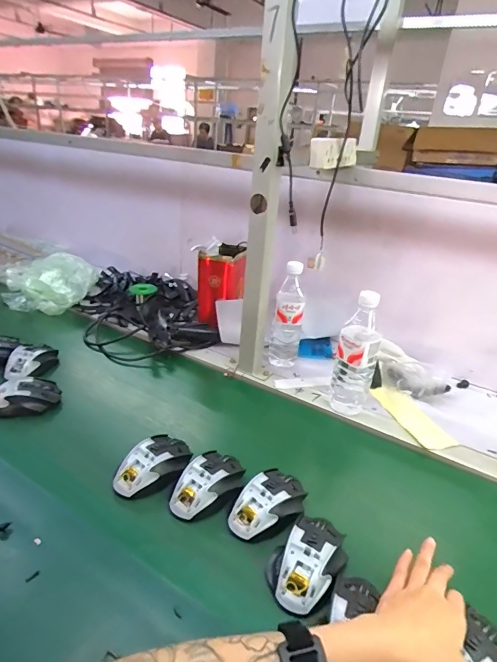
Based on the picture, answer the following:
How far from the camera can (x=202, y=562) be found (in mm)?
486

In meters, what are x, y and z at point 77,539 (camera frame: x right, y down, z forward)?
(-0.202, 0.247, 0.479)

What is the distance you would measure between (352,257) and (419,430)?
1.367 ft

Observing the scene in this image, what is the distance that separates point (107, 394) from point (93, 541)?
318mm

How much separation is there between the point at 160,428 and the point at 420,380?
0.504 metres

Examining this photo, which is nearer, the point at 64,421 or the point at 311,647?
the point at 311,647

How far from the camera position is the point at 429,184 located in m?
0.847

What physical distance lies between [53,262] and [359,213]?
815 mm

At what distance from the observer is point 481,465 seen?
65.0cm

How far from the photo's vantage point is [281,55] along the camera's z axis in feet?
1.937

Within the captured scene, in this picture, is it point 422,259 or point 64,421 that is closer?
point 64,421

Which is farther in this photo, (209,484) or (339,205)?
(339,205)

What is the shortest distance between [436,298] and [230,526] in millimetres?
675

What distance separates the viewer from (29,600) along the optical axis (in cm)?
41.4

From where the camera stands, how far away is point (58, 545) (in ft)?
1.532

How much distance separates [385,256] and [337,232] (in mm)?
123

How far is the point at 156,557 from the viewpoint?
484 millimetres

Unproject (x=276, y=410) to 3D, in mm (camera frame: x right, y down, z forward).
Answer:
(60, 173, 882)

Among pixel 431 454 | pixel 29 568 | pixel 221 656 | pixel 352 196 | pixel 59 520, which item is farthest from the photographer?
pixel 352 196

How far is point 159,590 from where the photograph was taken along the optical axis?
45.6 cm

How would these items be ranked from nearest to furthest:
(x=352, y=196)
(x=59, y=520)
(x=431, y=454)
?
(x=59, y=520), (x=431, y=454), (x=352, y=196)

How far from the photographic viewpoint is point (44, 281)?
1004 mm

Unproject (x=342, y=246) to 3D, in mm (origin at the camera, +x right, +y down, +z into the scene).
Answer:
(216, -194, 928)
